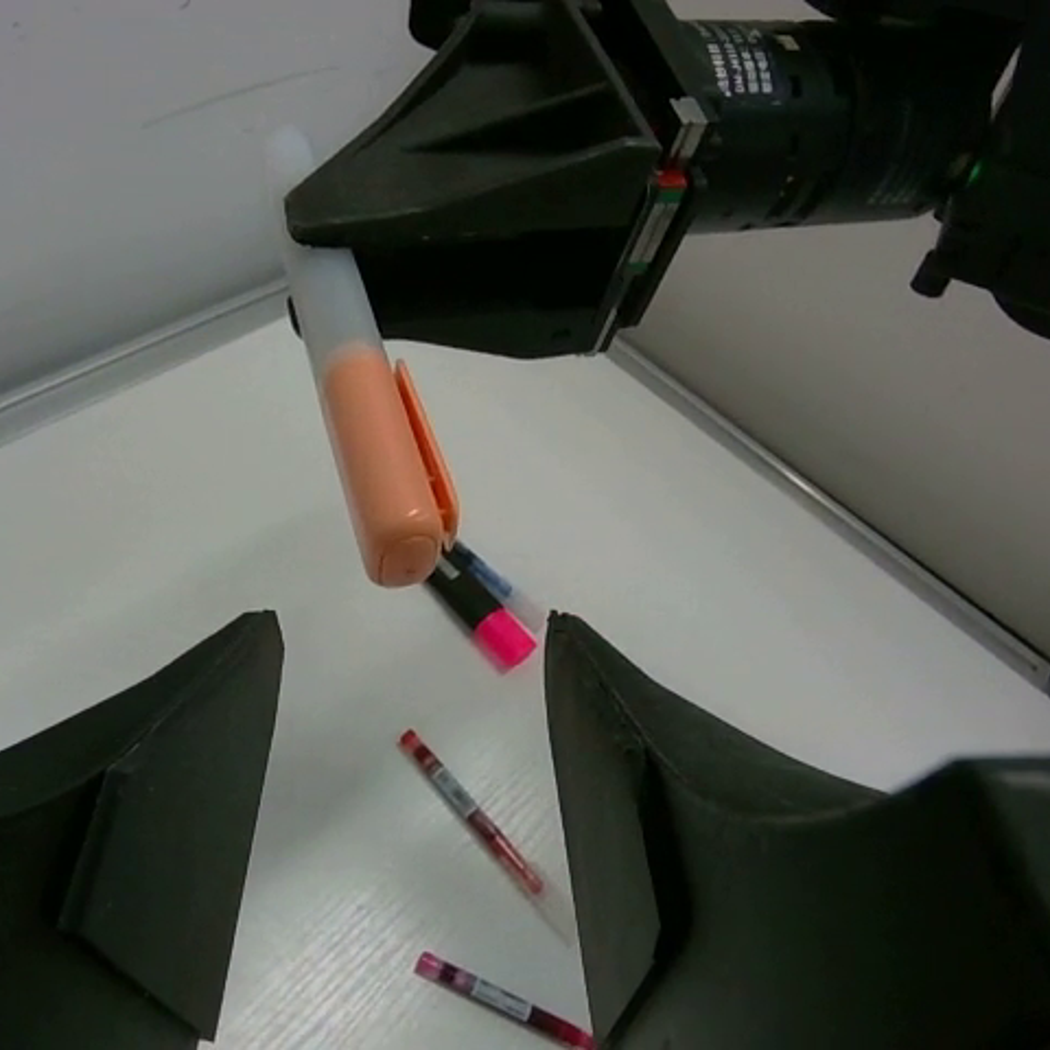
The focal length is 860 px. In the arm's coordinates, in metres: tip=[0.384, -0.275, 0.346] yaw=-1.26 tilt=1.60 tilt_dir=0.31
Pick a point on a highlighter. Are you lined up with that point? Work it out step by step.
Highlighter: pixel (403, 508)
Going straight down, the gripper lands at: (281, 1041)
Offset right in the image ≈ -0.004 m
Offset up in the image ≈ 0.015 m
Image right, in the arm's axes = (cos(yaw), sin(yaw)) = (cos(-1.26), sin(-1.26)) = (0.306, -0.952)
Image up, in the arm's axes = (-sin(yaw), cos(yaw)) = (0.952, 0.306)
Move = offset right × image right + offset up × image up = -0.004 × (0.306, -0.952) + 0.015 × (0.952, 0.306) = (0.013, 0.008) m
Target = tip + move = (0.384, -0.275) + (0.013, 0.008) = (0.397, -0.267) m
Length of the move = √(0.013² + 0.008²) = 0.015 m
Lined up (within 0.02 m)? 0.015 < 0.02, so yes
